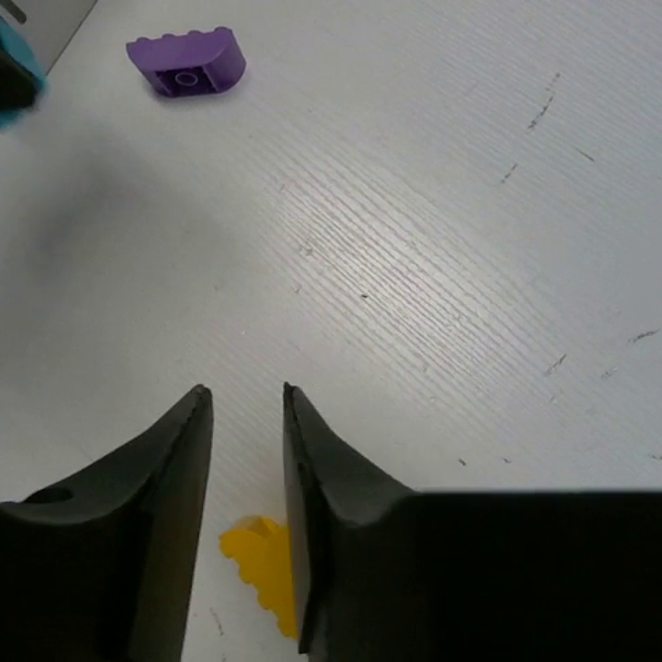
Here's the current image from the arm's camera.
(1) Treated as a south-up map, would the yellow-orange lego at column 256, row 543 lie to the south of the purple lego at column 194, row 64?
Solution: No
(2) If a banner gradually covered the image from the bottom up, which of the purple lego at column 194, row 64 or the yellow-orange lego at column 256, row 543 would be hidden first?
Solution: The yellow-orange lego
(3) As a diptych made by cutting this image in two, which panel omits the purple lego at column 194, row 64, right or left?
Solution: Right
